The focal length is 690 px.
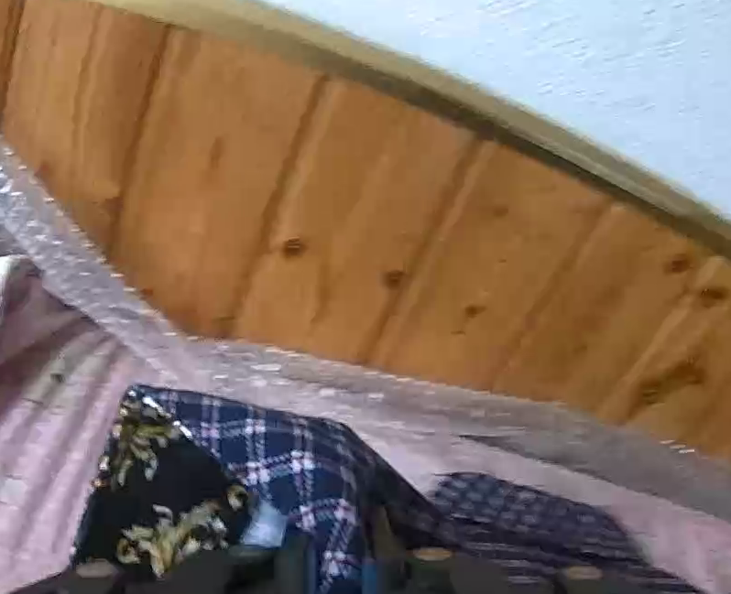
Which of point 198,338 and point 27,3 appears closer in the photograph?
point 27,3

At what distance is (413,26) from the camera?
0.358m

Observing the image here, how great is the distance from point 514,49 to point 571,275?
0.158 meters

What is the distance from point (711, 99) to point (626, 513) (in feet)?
0.913

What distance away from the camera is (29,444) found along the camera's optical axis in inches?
11.83

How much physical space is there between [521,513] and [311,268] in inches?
7.85

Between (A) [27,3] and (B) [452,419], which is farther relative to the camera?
(B) [452,419]

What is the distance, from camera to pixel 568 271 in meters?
0.446

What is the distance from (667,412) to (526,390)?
0.126 metres

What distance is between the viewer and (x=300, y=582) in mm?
96

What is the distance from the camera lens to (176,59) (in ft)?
1.197

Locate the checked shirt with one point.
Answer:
[305, 467]

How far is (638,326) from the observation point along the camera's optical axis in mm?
469

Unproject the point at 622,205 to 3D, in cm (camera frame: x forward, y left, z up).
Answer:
(41.8, -16.3, 6.1)

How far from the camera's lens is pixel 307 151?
1.319 feet

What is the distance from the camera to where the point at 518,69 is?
37.5 cm

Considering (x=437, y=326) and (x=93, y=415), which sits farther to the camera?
(x=437, y=326)

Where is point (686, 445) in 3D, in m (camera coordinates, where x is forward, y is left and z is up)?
(0.521, -0.268, -0.117)
